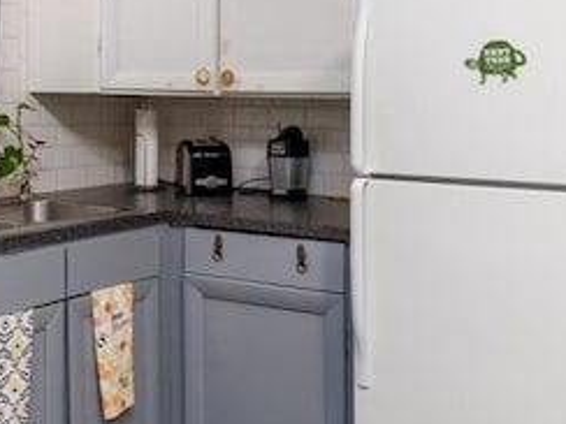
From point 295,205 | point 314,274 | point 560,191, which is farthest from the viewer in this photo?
point 295,205

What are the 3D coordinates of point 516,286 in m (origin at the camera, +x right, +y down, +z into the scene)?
(0.50, 0.16, 1.86)

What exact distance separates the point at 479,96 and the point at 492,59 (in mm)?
87

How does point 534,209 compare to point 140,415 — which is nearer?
point 534,209

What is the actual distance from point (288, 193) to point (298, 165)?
0.33 feet

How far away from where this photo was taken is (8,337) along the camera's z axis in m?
2.01

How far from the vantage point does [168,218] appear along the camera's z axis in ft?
8.24

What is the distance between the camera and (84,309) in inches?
88.8

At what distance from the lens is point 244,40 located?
108 inches

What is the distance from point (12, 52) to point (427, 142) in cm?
156

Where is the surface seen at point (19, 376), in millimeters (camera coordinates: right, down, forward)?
(-630, 388, 2053)

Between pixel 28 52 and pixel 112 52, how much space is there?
33 centimetres

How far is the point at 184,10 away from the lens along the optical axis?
2.76 metres

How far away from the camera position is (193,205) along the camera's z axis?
105 inches

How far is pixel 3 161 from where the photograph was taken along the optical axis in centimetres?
262

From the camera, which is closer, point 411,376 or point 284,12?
point 411,376

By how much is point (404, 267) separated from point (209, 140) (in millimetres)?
1262

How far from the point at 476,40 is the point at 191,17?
4.02 feet

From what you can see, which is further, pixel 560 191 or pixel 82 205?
pixel 82 205

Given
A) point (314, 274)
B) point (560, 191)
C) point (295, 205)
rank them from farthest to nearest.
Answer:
1. point (295, 205)
2. point (314, 274)
3. point (560, 191)

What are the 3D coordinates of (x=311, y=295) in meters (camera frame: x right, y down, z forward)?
(0.08, 0.22, 2.31)

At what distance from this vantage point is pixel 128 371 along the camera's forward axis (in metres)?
2.38

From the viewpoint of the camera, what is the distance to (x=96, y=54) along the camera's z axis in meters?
2.70
